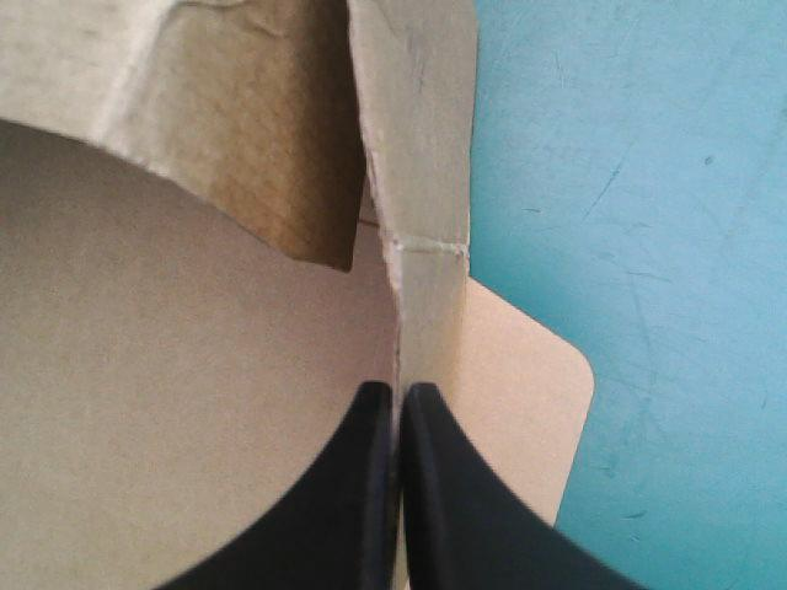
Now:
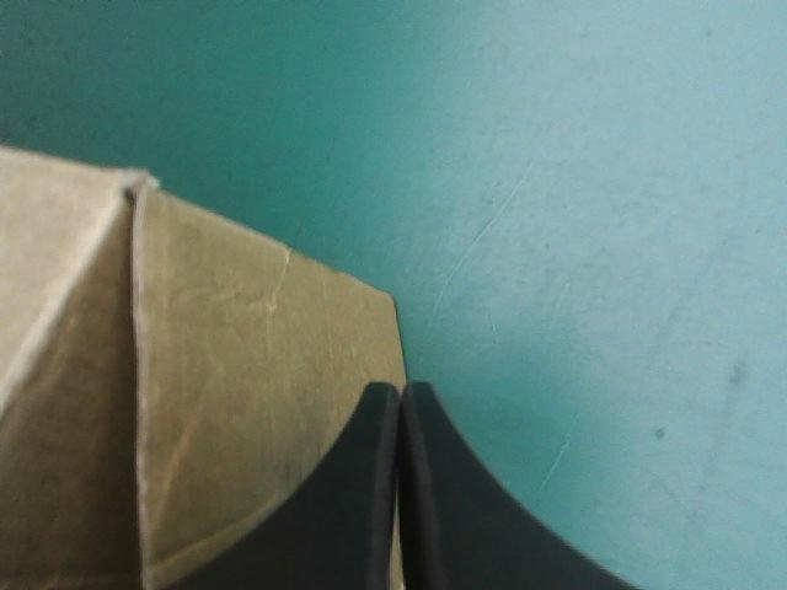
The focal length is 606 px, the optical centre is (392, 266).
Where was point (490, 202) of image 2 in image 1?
out of view
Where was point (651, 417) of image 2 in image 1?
[701, 146]
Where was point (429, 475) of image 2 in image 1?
on the gripper
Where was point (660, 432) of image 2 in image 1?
[709, 159]
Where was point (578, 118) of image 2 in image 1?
out of view
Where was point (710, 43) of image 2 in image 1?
out of view
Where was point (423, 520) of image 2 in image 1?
on the gripper
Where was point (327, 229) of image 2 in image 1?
out of view
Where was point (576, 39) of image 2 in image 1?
out of view
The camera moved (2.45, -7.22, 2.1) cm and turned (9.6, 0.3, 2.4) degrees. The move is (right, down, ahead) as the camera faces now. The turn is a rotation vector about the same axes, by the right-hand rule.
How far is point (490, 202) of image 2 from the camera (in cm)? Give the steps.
Match in image 1: out of view, so can't triangulate
Depth: about 26.9 cm
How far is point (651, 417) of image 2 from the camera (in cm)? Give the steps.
Match in image 1: (701, 146)
Lens distortion: small
With the camera's turn undone = (701, 146) rotated by (-9.6, -0.3, -2.4) degrees = (688, 237)
Parallax in y = 237 - 417 = -180 px
Pixels from centre = 237 - 266 = -29 px
Depth = (focal length * move down - pixels from centre * move ahead) / parallax = (606 * (-7.22) - (-29) * 2.1) / (-180) = (-4375.32 - (-60.9)) / (-180) = -4314.42 / (-180) = 24.0 cm
